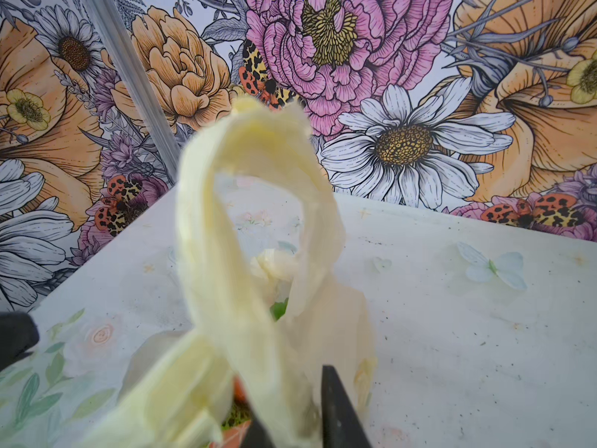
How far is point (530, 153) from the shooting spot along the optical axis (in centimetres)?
41.9

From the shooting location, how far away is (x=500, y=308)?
381 millimetres

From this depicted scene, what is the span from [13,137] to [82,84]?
165mm

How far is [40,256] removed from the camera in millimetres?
530

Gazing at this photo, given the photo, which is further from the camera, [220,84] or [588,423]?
[220,84]

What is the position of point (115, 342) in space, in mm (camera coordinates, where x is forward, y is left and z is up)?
(414, 305, -184)

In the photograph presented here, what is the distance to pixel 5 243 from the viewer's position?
481mm

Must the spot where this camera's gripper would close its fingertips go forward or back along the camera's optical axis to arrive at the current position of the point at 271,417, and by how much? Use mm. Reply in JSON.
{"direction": "back", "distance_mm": 25}

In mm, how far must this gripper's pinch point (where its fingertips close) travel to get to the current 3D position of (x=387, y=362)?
311

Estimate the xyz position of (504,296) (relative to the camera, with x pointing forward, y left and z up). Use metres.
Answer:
(0.394, -0.333, -0.110)

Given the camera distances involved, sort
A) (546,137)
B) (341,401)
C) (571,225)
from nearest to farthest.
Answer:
(341,401)
(546,137)
(571,225)

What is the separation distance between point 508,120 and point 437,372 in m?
0.381

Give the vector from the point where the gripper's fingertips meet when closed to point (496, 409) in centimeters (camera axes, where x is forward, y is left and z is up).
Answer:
(20.4, -24.5, -15.9)

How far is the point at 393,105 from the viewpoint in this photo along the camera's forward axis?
460 mm

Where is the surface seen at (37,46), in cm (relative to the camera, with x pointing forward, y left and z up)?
(48.6, 47.7, 30.4)

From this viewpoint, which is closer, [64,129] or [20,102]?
[20,102]

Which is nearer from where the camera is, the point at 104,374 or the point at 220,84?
the point at 104,374

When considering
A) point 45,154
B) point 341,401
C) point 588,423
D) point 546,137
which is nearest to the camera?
point 341,401

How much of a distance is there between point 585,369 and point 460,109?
1.265ft

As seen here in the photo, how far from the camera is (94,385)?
0.370 m

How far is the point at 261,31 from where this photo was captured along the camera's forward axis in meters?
0.476

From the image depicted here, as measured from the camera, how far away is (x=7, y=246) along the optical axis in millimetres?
483

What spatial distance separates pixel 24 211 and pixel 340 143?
639 millimetres

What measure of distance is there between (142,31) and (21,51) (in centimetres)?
21.0

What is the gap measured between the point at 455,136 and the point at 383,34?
0.656 feet

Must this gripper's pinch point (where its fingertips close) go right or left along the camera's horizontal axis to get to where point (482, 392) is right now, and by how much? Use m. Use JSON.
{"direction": "right", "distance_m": 0.237}

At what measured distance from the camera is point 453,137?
0.451 meters
